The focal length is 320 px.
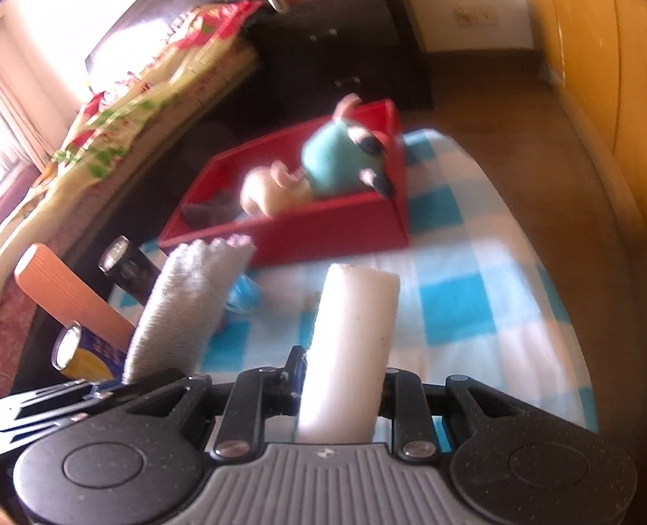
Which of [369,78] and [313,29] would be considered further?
[369,78]

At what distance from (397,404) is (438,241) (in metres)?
0.220

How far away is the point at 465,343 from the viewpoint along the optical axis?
8.06 inches

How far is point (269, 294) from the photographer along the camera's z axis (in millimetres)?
310

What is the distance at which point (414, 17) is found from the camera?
912mm

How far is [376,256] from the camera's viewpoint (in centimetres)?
28.4

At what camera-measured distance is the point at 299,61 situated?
2.963 feet

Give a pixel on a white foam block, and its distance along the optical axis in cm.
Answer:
(353, 326), 7.0 cm

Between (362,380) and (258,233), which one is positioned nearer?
(362,380)

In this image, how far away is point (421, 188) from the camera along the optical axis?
31.5cm

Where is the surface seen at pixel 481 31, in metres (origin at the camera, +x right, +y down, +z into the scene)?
(0.596, -0.901, 0.864)

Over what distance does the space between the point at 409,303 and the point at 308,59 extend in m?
0.958

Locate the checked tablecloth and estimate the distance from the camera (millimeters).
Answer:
[485,284], 225 millimeters

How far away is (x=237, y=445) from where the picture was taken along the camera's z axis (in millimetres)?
55

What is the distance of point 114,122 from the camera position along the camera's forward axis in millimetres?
591

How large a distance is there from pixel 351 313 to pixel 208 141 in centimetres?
86.9

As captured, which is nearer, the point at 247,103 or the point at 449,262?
the point at 449,262

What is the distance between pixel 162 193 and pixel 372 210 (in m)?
0.625

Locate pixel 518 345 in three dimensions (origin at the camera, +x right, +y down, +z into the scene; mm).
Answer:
(136, 56, 186)
